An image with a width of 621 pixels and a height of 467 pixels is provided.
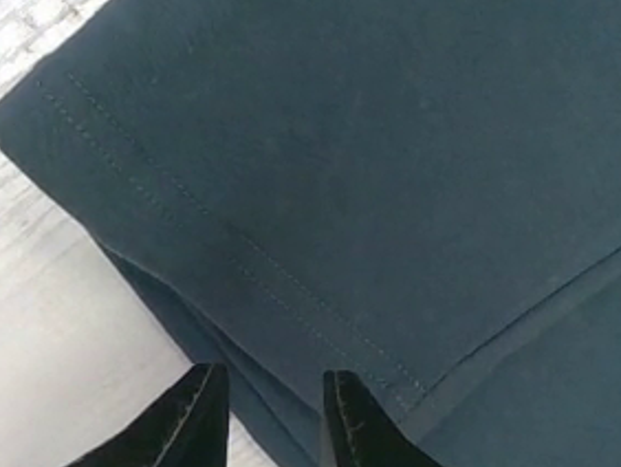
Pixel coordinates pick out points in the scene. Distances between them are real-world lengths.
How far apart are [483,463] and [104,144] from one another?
4.84 inches

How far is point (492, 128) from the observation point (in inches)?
7.93

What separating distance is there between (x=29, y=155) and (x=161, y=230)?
0.110 feet

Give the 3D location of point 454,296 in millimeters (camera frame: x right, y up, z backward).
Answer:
(35, -15, -209)

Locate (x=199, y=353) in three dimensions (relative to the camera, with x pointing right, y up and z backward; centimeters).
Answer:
(-2.7, -2.9, -20.9)

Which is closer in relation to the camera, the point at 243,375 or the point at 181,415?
the point at 181,415

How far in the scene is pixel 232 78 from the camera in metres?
0.194

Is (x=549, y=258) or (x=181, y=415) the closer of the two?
(x=181, y=415)

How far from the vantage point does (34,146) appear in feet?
0.628

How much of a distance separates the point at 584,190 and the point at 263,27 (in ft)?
0.276

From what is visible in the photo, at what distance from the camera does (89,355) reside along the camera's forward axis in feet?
0.685

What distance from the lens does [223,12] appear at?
0.626ft

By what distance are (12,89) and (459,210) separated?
105mm

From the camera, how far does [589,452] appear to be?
0.220m

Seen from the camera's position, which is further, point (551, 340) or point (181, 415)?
point (551, 340)

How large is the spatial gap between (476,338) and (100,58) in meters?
0.110

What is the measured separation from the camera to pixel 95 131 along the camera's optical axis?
19.3 cm

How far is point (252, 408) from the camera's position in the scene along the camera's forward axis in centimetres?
21.3

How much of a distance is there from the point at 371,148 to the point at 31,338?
93 mm

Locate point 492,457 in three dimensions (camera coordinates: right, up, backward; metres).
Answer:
(0.047, -0.058, -0.219)

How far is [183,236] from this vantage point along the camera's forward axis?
0.201m
